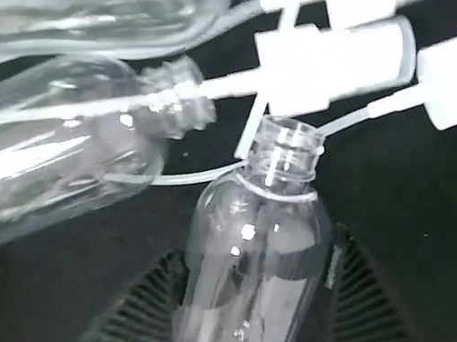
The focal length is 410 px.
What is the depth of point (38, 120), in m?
0.13
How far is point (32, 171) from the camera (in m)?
0.14
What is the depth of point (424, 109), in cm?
13.3
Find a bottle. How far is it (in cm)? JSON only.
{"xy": [48, 166], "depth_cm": 13.6}
